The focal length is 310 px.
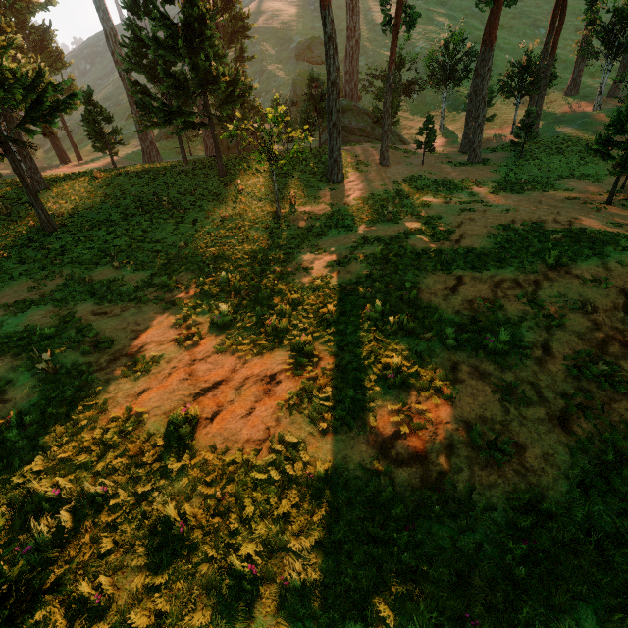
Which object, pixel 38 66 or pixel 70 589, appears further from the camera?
pixel 38 66

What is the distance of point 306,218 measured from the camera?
17891mm

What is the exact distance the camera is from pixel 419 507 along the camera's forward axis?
4.81 meters

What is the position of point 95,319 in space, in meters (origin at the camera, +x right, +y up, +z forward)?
(-7.30, -0.18, 10.50)

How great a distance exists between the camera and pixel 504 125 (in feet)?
117

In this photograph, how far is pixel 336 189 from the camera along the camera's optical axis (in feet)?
68.6

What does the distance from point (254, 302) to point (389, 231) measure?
27.5ft

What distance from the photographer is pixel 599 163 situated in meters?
23.7

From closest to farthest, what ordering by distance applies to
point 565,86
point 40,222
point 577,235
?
point 577,235 → point 40,222 → point 565,86

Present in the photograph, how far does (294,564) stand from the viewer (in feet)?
14.1

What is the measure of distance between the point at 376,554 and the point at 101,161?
4779cm

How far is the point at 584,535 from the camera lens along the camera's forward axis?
14.6ft

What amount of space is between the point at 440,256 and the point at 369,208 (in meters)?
8.09

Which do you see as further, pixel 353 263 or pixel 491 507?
pixel 353 263

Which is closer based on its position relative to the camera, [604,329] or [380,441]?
[380,441]

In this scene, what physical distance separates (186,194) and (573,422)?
2193 cm

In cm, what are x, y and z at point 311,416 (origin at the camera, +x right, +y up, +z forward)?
(-5, -206, 630)

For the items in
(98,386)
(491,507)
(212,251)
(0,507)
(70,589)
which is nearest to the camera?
(70,589)

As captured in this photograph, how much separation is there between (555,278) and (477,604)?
30.1 feet

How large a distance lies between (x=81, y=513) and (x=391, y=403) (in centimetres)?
572

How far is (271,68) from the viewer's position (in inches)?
2041

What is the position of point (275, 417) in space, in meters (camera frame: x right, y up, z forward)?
(-0.80, -2.12, 6.45)

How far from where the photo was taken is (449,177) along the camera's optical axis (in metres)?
24.1
